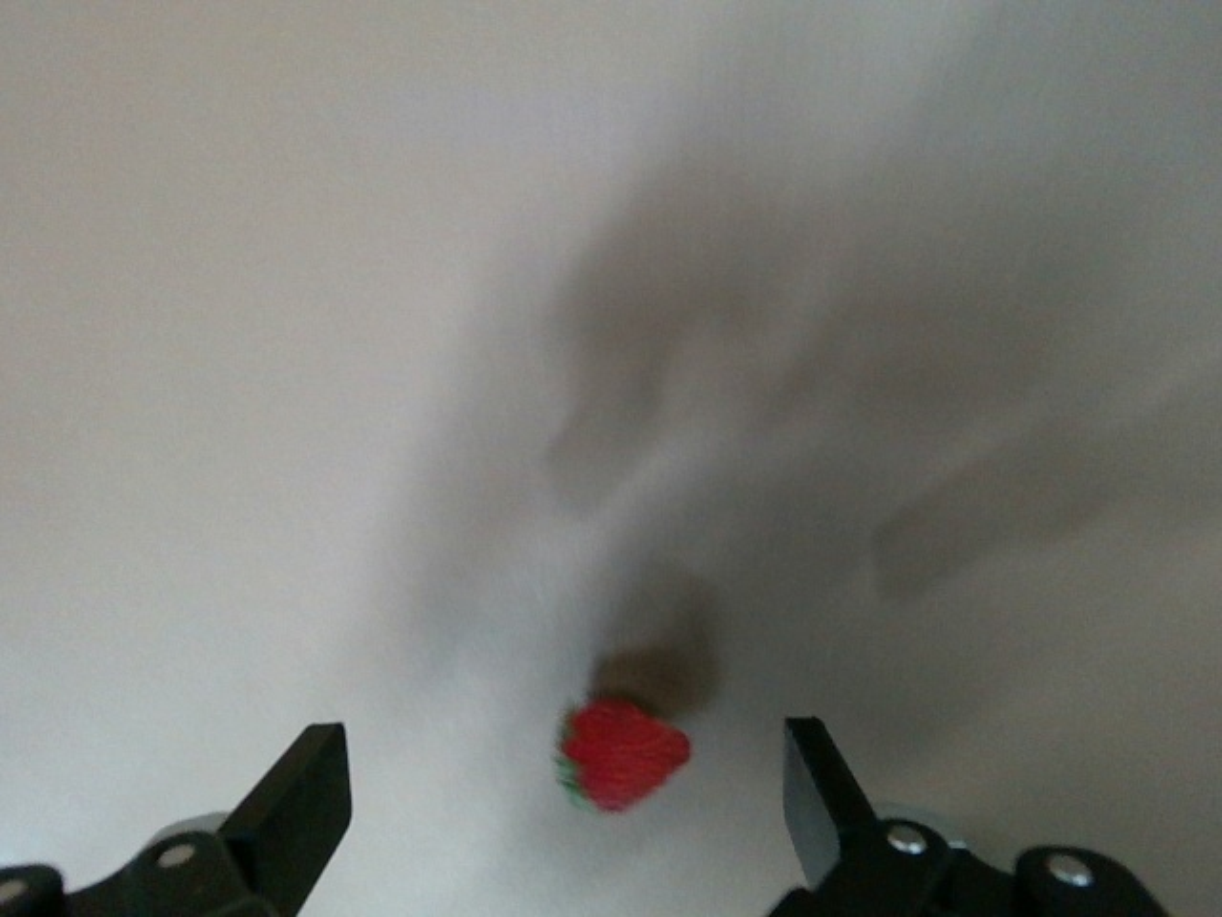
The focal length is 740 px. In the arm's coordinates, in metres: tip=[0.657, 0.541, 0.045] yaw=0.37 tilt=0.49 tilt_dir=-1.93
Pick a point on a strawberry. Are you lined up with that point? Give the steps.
Strawberry: at (621, 753)
Spot straight below the gripper: (625, 618)
Error right in the image ≈ 0.004 m
Error up in the image ≈ -0.034 m
Image right, in the arm's axes = (cos(yaw), sin(yaw)) = (cos(0.37), sin(0.37)) = (0.932, 0.362)
Image up, in the arm's axes = (-sin(yaw), cos(yaw)) = (-0.362, 0.932)
Move = error right × image right + error up × image up = 0.004 × (0.932, 0.362) + (-0.034) × (-0.362, 0.932) = (0.016, -0.030) m
Goal = tip + move = (0.657, 0.541) + (0.016, -0.030) = (0.673, 0.511) m
Distance to move = √(0.016² + (-0.030)²) = 0.034 m
Lined up (within 0.02 m)? 0.034 ≥ 0.02, so no
